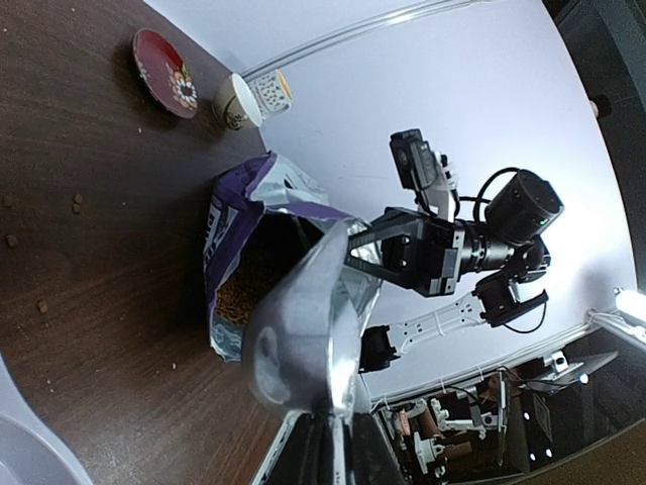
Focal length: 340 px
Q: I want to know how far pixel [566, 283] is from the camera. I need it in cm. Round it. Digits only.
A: 81
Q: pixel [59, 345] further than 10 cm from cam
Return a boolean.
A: true
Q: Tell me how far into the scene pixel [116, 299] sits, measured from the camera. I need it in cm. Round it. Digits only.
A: 24
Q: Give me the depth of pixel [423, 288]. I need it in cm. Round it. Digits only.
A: 30
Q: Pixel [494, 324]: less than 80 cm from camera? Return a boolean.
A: true
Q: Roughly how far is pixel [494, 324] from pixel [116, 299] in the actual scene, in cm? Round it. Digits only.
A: 60
